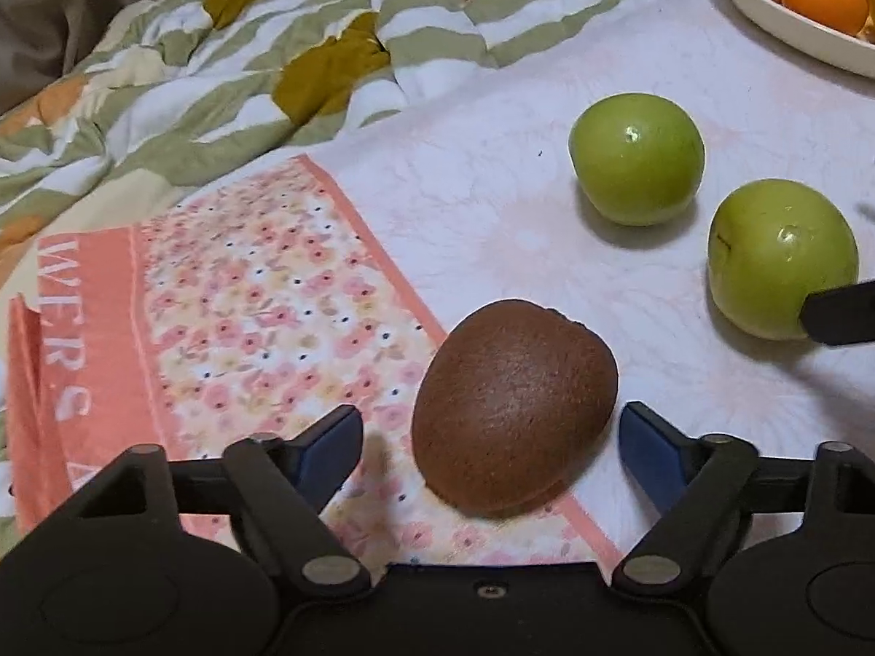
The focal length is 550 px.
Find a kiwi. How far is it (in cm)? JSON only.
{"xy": [514, 402], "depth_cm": 14.0}
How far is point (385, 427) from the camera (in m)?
0.177
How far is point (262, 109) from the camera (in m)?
0.589
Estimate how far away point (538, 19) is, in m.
0.687
